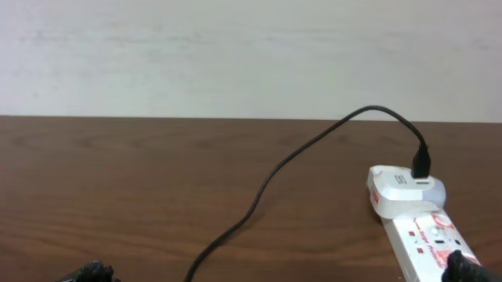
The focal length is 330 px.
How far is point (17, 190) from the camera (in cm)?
43.4
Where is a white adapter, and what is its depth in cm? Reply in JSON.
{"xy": [407, 199], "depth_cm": 32.6}
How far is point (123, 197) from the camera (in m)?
0.416
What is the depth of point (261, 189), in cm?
38.6
